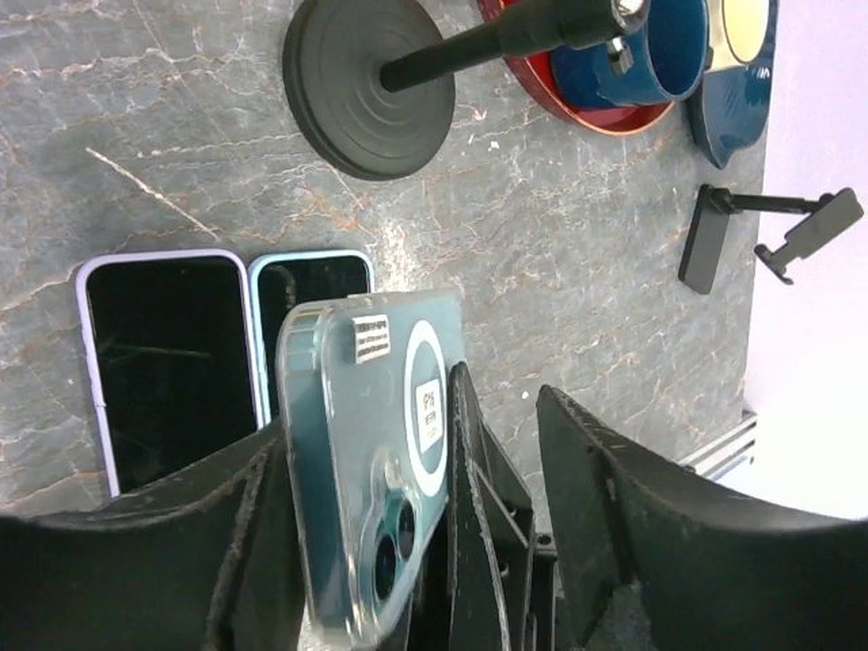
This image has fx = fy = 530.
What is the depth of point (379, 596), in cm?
11.4
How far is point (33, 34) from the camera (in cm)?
22.0
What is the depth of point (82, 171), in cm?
23.6
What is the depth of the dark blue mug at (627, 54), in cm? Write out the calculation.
Actual size: about 11.5 cm
Edges: (551, 60), (707, 48)
Size in pixels = sqrt((707 - 551)^2 + (60 - 48)^2) = 156 px
Depth = focal length * actual size / size in pixels = 530 * 11.5 / 156 = 39.1 cm
